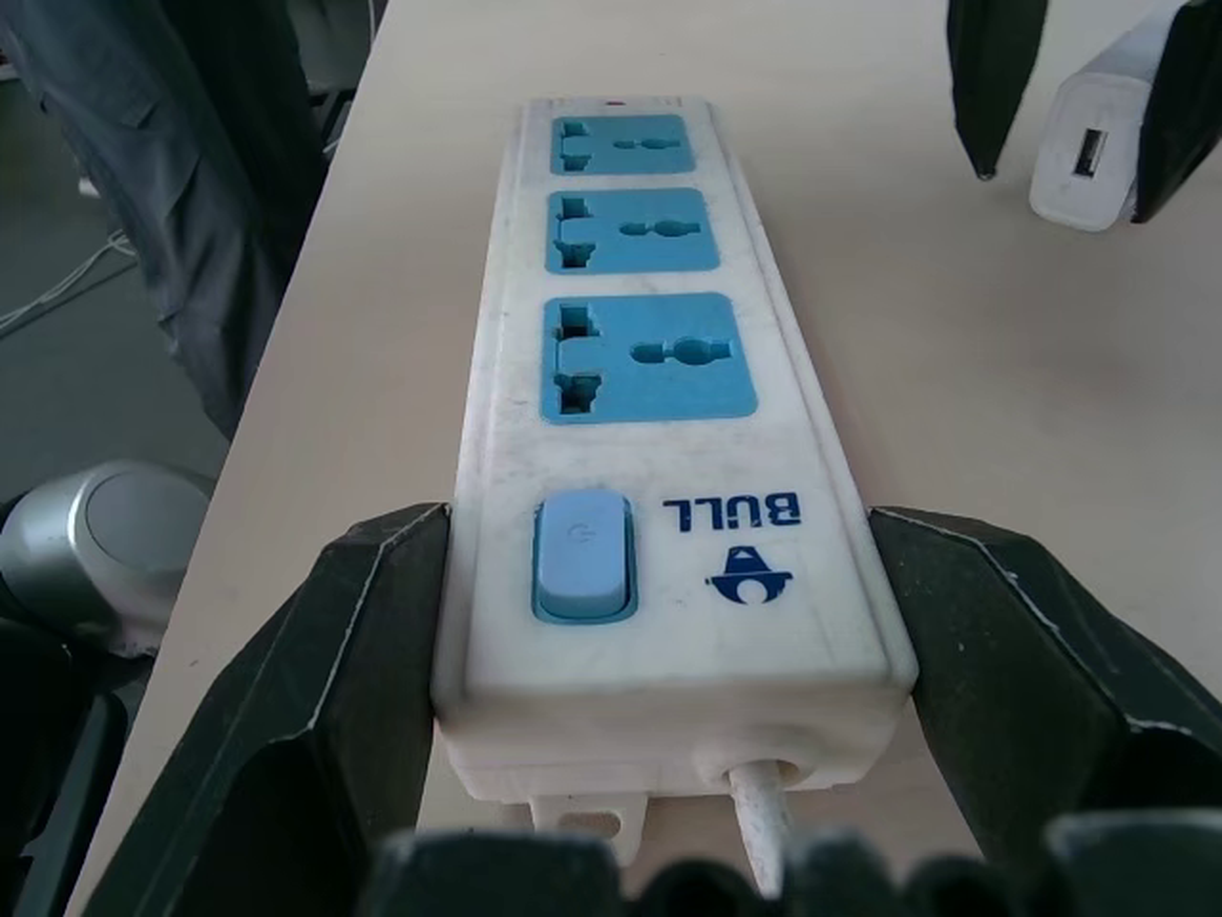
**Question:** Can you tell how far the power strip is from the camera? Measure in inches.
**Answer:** Approximately 3.6 in

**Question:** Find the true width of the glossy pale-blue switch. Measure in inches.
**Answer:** Approximately 0.5 in

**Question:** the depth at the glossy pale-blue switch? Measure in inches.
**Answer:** Approximately 3.5 in

